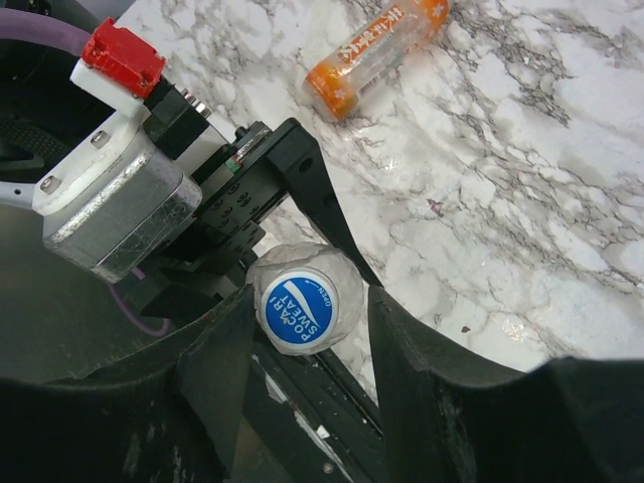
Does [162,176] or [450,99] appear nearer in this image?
[162,176]

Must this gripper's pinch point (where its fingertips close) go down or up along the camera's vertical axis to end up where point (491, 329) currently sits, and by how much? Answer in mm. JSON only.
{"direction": "down", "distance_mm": 78}

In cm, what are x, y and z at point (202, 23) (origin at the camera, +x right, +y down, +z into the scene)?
(-17.4, -31.4, 55.5)

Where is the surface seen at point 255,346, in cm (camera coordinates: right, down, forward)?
(-9.1, 13.3, 51.4)

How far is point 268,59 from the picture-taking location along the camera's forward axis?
53.0 centimetres

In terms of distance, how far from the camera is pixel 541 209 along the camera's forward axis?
445 millimetres

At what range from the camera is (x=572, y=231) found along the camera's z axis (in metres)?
0.437

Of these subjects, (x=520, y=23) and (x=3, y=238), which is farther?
(x=3, y=238)

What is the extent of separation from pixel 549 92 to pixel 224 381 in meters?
0.495

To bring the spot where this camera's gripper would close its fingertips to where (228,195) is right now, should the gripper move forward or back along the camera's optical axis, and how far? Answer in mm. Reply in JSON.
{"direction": "forward", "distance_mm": 24}

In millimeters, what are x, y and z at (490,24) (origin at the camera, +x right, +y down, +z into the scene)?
(198, -263, 467)

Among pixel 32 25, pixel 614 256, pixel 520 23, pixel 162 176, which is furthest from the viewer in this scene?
pixel 520 23

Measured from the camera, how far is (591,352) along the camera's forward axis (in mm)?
427

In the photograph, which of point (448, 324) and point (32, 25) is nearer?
point (32, 25)

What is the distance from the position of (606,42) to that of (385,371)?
20.50 inches

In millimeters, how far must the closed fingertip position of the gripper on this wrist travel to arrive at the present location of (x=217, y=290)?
75

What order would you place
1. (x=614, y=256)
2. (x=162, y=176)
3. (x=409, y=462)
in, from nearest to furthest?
(x=409, y=462) < (x=162, y=176) < (x=614, y=256)

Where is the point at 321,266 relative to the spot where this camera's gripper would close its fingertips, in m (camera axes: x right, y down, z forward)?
(0.004, -0.009, 0.043)

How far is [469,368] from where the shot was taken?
0.232 ft

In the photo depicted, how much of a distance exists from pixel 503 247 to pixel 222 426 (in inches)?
16.67

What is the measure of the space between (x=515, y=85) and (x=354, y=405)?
1.404ft

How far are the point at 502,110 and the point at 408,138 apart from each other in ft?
0.370

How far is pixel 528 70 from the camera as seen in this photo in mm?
455

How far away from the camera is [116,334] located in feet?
1.834

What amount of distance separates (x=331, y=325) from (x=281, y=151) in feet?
0.249

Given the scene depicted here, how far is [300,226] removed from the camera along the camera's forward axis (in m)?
0.508

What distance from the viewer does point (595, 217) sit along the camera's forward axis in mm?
432
